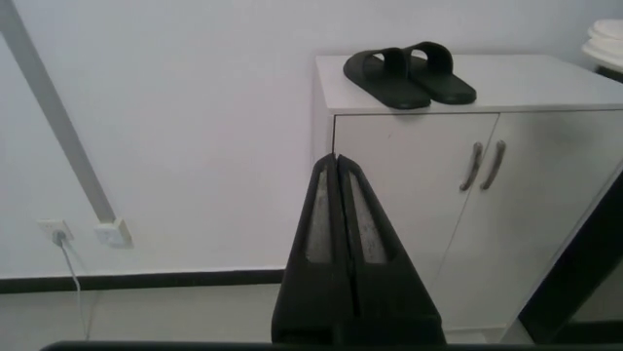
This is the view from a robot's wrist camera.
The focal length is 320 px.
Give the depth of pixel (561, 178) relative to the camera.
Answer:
462mm
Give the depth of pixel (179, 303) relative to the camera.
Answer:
842mm
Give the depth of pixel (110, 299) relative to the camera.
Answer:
845mm
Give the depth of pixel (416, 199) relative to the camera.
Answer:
458mm
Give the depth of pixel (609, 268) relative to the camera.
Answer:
599mm
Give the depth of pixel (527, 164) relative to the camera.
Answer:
441mm
